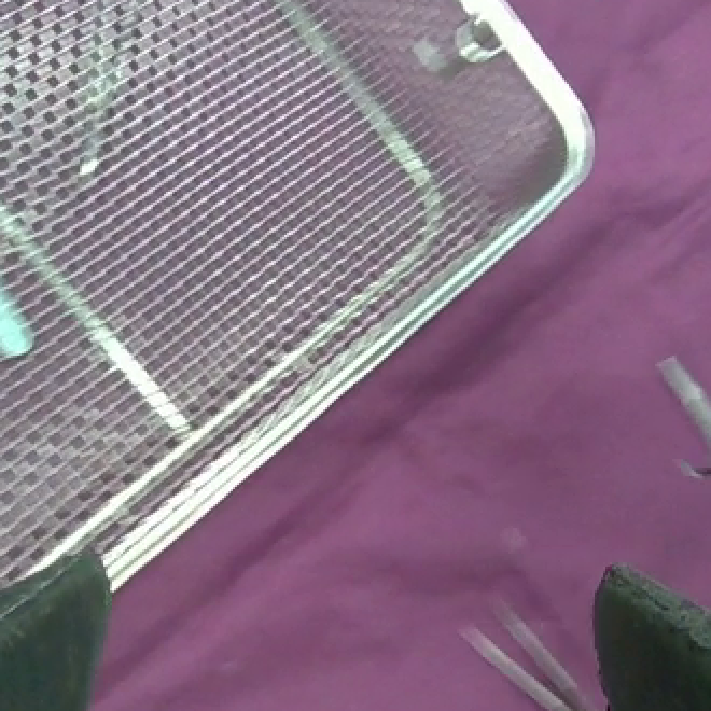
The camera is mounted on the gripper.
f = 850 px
required lateral move for the tweezers located at (554, 692):
right
TCP approach offset of the tweezers located at (554, 692) (centimetres):
7.8
